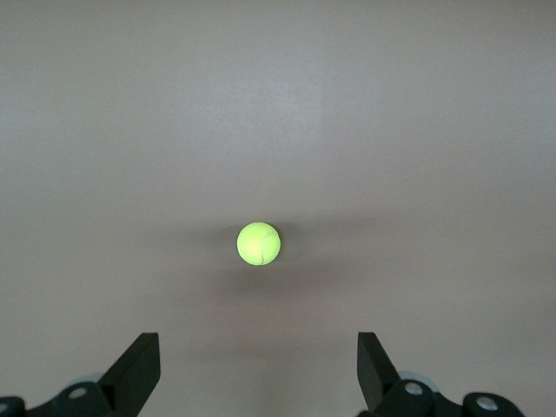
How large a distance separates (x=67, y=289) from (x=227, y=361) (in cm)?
28.6

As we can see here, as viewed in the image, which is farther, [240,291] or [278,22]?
[240,291]

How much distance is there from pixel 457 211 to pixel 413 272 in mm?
115

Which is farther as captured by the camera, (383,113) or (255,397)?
(255,397)

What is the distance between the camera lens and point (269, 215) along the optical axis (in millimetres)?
517

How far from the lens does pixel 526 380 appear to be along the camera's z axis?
575 millimetres

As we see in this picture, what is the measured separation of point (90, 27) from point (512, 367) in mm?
846

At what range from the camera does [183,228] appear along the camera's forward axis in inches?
20.49

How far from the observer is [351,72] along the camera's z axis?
18.63 inches

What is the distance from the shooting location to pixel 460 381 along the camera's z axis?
0.575 metres

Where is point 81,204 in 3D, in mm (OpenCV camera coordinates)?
(-306, -12, 512)

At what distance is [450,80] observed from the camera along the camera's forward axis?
0.475 meters

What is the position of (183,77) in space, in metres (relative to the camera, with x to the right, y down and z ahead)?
(-0.137, -0.190, 0.474)

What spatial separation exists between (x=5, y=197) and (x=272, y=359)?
491 mm

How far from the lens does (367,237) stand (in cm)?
52.4

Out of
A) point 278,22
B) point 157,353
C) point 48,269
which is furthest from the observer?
point 48,269

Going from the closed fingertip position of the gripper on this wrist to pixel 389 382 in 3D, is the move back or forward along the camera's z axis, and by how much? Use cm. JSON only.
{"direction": "back", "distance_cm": 5.1}

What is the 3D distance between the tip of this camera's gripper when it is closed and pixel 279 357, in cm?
44.2

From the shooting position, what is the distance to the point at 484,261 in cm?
53.2

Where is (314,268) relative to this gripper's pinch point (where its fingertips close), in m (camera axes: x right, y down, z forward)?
(0.063, 0.028, 0.370)

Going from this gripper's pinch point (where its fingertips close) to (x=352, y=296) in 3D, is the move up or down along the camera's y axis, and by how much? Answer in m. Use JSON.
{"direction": "down", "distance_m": 0.074}

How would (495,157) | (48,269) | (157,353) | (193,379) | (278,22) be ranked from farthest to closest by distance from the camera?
(193,379) > (48,269) > (495,157) > (278,22) > (157,353)

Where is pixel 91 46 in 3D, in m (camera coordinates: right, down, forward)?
(-0.264, -0.231, 0.465)

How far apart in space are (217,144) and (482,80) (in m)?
0.391

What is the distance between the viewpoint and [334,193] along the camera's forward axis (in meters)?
0.509

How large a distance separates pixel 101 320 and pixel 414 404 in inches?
22.74

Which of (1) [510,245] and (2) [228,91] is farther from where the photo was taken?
(1) [510,245]
